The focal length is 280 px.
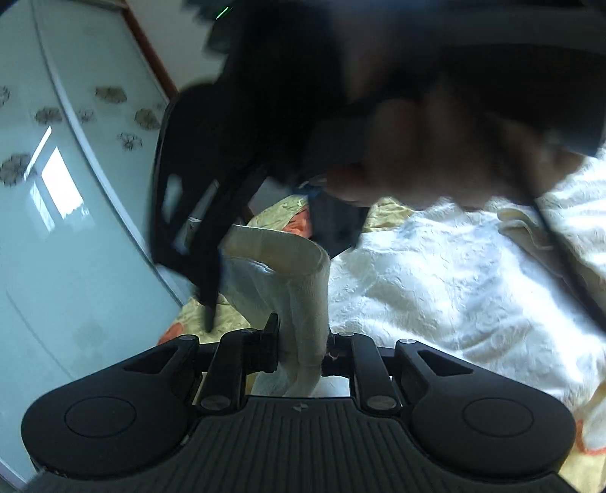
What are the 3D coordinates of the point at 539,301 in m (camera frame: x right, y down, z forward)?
(0.155, 0.031, 0.131)

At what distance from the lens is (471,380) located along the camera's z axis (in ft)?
0.207

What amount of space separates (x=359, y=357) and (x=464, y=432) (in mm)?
43

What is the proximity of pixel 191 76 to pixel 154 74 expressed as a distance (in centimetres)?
23.9

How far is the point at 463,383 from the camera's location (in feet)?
0.206

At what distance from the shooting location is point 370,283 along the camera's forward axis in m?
0.231

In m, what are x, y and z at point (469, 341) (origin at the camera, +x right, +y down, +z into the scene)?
(0.103, 0.054, 0.143)

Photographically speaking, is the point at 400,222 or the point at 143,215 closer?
the point at 400,222

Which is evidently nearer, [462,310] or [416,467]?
[416,467]

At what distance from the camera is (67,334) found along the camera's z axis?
46.9 centimetres

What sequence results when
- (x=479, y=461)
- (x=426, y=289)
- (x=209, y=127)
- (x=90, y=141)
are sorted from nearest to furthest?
(x=479, y=461) → (x=209, y=127) → (x=426, y=289) → (x=90, y=141)

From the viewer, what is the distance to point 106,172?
0.775 meters

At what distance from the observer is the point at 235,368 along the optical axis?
74mm

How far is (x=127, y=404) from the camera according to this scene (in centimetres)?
5.3

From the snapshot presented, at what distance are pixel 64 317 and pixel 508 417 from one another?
75.1cm

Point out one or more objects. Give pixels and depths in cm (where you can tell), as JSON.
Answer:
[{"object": "towel", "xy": [435, 281], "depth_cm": 20.0}, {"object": "frosted glass door", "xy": [75, 189]}]

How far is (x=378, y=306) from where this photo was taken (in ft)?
0.679

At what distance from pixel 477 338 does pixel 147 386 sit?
16.9 cm
